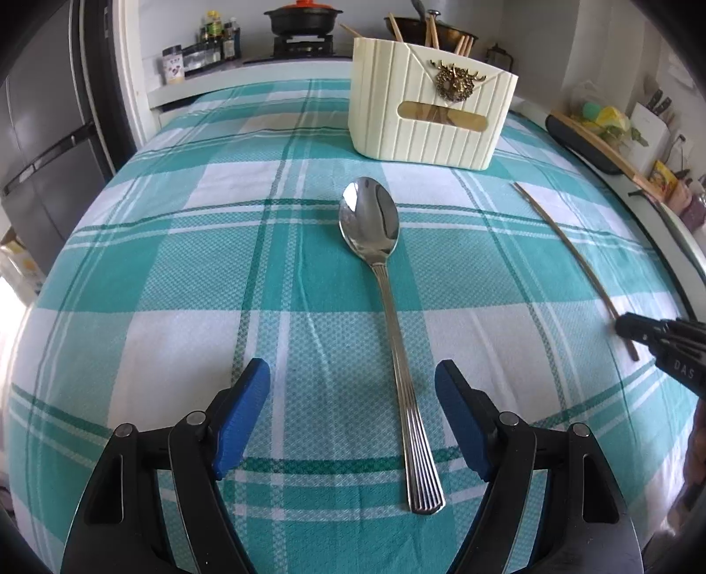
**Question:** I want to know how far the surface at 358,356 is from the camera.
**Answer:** 13.1 cm

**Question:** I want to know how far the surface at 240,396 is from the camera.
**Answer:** 8.4 cm

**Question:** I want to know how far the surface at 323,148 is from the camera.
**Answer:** 26.0 cm

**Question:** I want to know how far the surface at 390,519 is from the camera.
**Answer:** 8.4 cm

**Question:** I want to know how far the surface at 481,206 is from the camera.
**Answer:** 21.9 cm

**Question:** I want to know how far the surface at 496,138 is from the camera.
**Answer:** 22.9 cm

